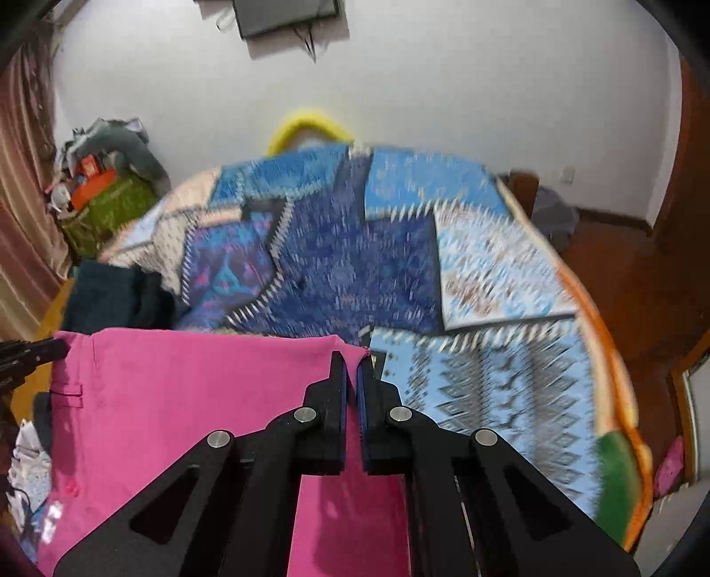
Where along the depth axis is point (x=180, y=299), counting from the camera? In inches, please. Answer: 15 inches
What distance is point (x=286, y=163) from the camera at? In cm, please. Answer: 49 centimetres
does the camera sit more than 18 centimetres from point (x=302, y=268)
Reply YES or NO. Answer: YES
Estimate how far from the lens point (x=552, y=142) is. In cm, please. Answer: 87 centimetres
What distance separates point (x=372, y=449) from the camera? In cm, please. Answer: 7 centimetres
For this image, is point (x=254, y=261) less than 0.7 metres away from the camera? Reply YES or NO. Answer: YES
